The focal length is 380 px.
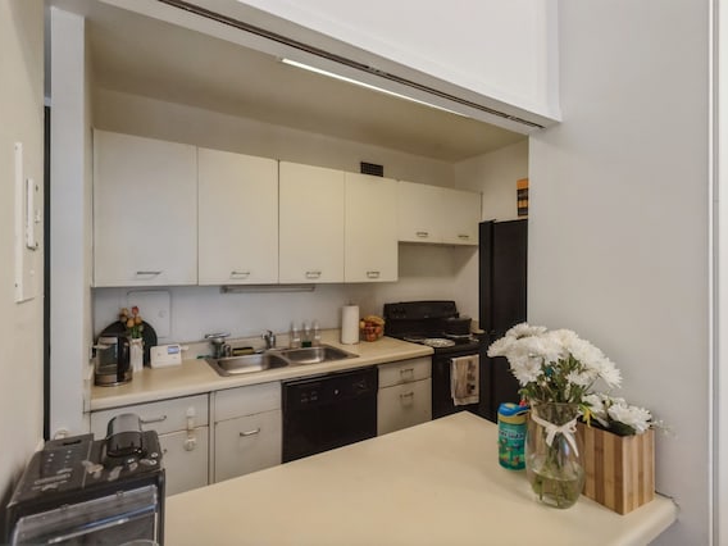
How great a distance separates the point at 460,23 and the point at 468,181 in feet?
9.03

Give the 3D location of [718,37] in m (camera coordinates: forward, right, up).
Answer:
(0.88, 0.84, 0.56)

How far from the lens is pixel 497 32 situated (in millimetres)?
1097

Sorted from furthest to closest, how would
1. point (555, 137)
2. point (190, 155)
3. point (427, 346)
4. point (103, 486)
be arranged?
point (427, 346) > point (190, 155) > point (555, 137) > point (103, 486)

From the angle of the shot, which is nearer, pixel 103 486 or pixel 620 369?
pixel 103 486

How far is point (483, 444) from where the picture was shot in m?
1.24

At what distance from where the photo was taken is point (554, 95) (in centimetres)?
121

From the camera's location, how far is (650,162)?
3.24 feet

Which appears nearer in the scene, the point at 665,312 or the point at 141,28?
the point at 665,312

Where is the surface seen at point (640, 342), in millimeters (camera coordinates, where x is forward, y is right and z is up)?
(1012, 757, -191)

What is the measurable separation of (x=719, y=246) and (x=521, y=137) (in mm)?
2445

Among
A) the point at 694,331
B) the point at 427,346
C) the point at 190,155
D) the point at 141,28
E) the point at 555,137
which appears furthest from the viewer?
the point at 427,346

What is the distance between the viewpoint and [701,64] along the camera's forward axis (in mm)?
893

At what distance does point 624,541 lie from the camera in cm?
80

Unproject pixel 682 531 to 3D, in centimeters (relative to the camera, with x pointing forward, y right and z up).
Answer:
(94, 81, -66)

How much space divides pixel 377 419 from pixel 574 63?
7.14 ft

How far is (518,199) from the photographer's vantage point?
118 inches

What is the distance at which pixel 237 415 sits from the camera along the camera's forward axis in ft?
6.63

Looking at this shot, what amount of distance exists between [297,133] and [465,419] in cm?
234

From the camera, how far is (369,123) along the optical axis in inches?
107

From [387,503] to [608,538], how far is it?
48 cm

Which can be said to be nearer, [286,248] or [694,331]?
[694,331]

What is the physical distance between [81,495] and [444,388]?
2429 millimetres
